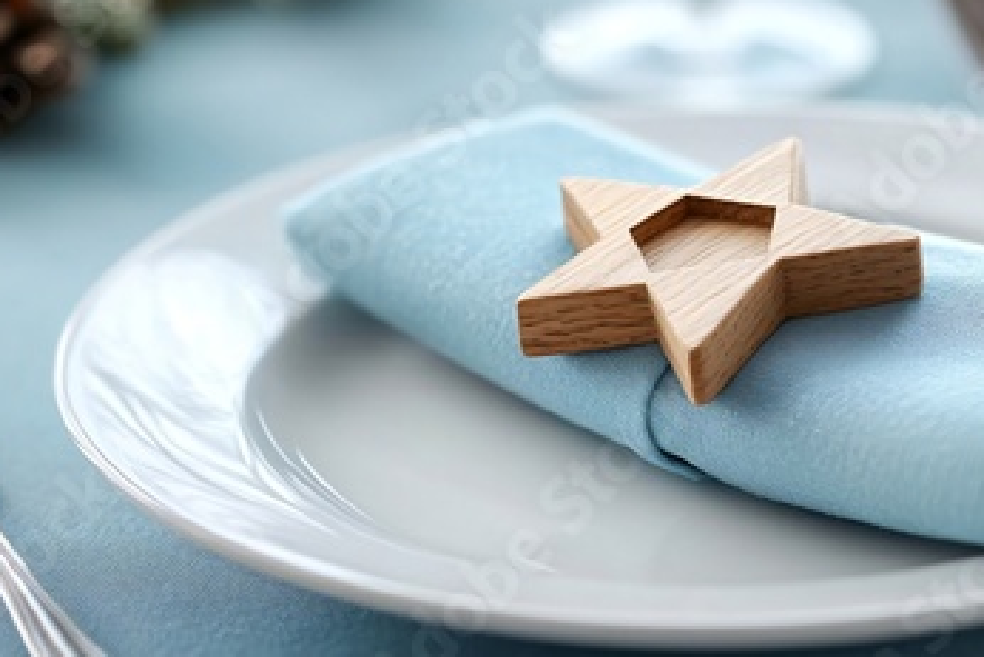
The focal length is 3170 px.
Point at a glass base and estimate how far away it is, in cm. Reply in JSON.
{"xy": [709, 46], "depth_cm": 73.4}
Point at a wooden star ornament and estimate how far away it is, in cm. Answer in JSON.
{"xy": [709, 268], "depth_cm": 53.1}
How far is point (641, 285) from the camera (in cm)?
52.9
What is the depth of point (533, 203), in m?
0.57
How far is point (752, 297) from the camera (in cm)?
52.2
